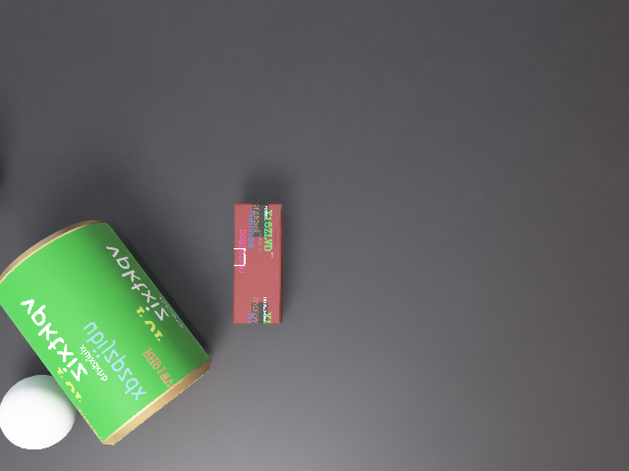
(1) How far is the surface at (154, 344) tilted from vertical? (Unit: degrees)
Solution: ~50°
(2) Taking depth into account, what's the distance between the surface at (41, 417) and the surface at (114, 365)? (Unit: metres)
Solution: ~0.068m
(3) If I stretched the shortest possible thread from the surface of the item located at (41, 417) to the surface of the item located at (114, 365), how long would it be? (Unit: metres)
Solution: ~0.008m
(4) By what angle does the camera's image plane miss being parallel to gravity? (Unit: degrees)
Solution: ~84°
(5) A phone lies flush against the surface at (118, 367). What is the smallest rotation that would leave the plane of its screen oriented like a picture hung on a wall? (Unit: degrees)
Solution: ~84°
